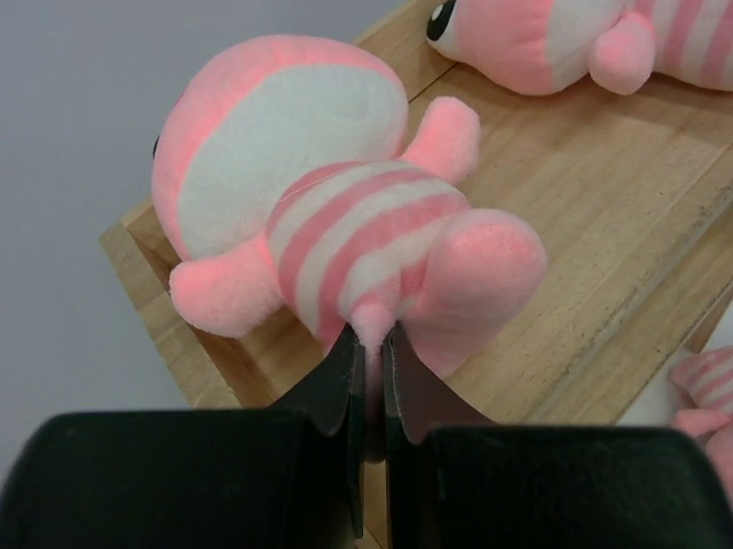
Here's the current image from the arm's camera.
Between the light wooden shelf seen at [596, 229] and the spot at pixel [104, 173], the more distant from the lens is the spot at pixel [104, 173].
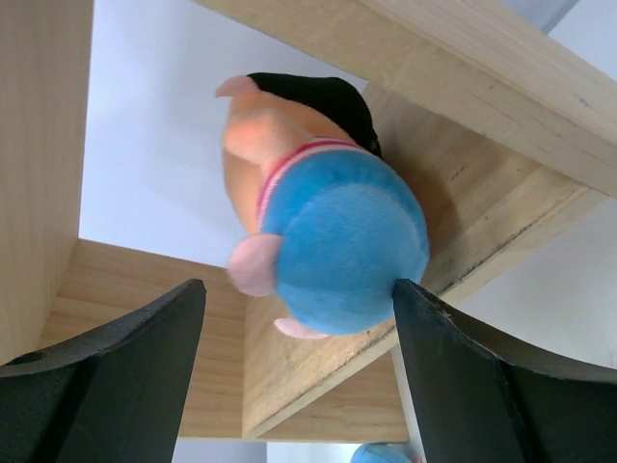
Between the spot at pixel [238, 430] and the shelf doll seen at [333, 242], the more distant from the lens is the spot at pixel [238, 430].
